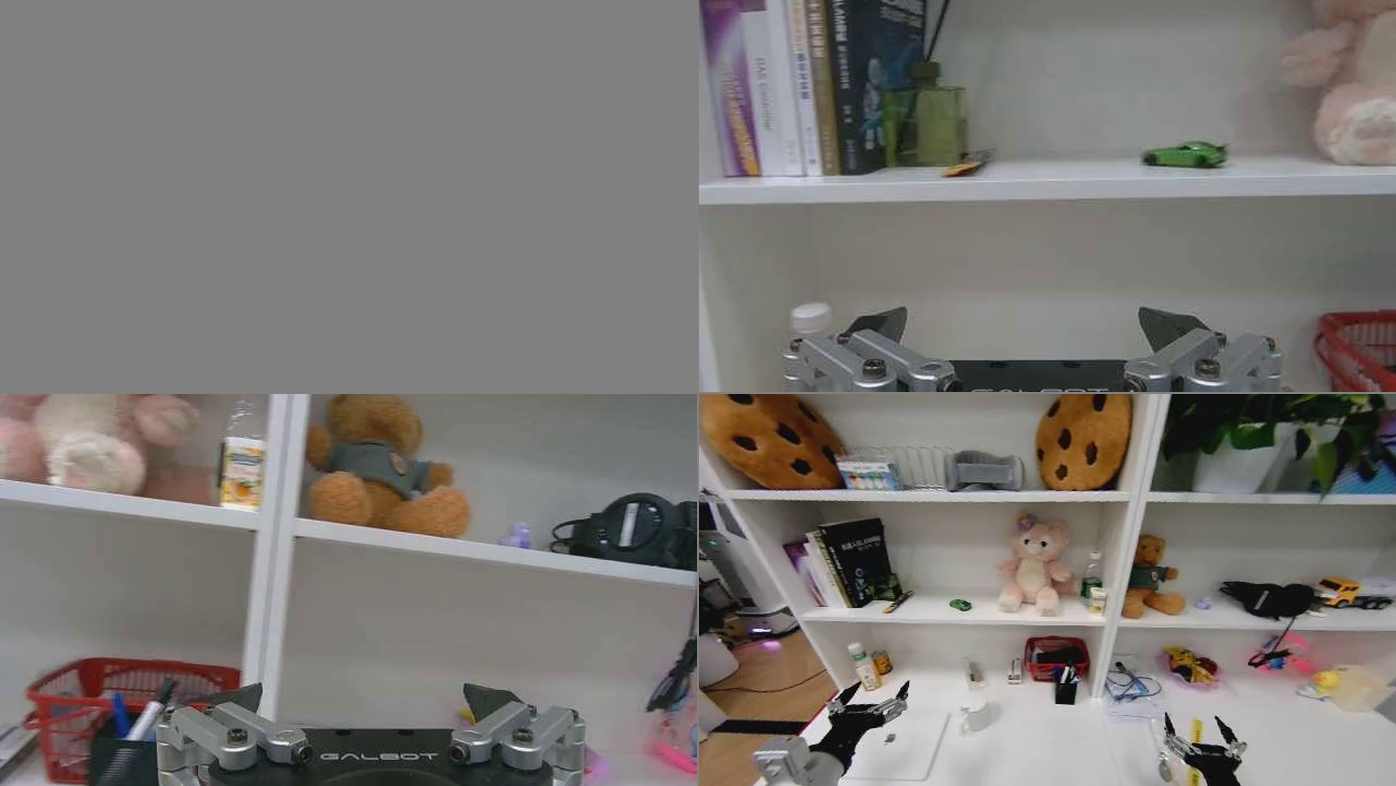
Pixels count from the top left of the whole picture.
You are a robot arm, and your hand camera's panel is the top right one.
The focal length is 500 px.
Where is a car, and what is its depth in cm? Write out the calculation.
Pixel: (1184, 155)
Opposite edges: (1144, 152), (1227, 156)
Size in pixels = sqrt((1227 - 1144)^2 + (156 - 152)^2) = 83 px
Physical size ≈ 7.8 cm
Distance = focal length * physical size / size in pixels = 500 * 7.8 / 83 = 47.0 cm
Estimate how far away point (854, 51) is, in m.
0.50
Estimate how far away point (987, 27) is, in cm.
65.5
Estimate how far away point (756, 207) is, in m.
0.60
